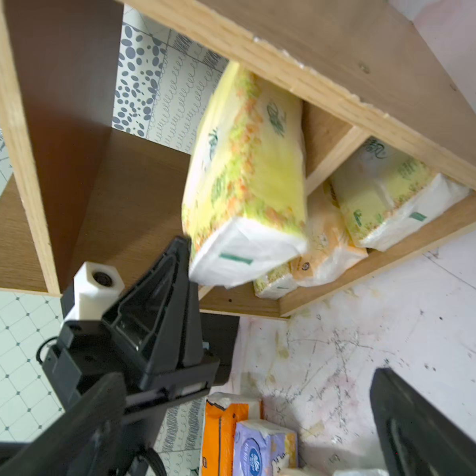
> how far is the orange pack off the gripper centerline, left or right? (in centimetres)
2.8 to the left
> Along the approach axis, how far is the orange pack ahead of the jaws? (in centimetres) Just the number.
19.9
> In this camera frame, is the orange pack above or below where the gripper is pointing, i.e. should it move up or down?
down
